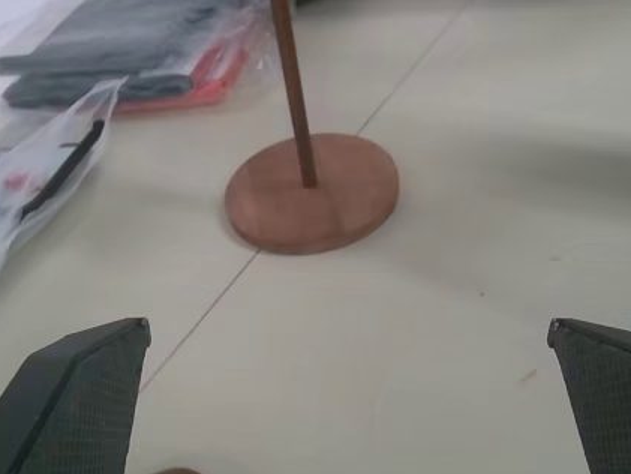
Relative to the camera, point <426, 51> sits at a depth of 62.6 cm.
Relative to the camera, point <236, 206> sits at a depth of 46.6 cm.
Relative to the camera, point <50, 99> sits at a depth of 63.0 cm.
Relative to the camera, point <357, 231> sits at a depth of 43.1 cm.
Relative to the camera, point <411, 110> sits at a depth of 55.1 cm.
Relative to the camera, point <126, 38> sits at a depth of 63.1 cm.
